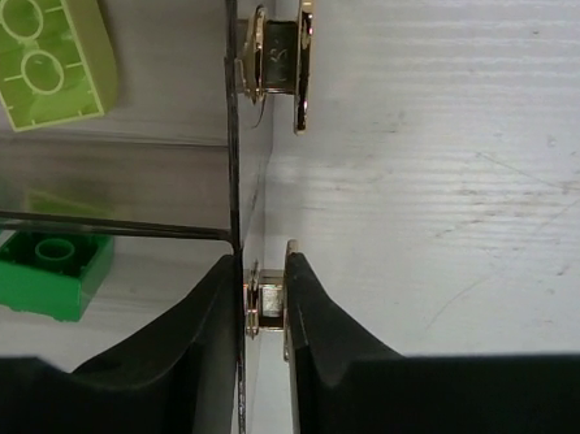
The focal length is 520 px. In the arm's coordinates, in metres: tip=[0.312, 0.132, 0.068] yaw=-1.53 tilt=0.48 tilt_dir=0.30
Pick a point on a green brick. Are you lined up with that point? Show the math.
Green brick: at (29, 3)
Where the gripper would land: (284, 202)
Gap right in the image ≈ -0.069 m
Gap up in the image ≈ 0.072 m
Image right, in the arm's axes = (cos(yaw), sin(yaw)) = (cos(-1.53), sin(-1.53)) = (0.041, -0.999)
Image up, in the arm's axes = (-sin(yaw), cos(yaw)) = (0.999, 0.041)
Move = gap right × image right + gap up × image up = -0.069 × (0.041, -0.999) + 0.072 × (0.999, 0.041) = (0.069, 0.072) m
New position = tip + move = (0.312, 0.132) + (0.069, 0.072) = (0.381, 0.204) m
Length of the move = √(0.069² + 0.072²) = 0.100 m
Lined up (within 0.02 m)? 0.100 ≥ 0.02, so no
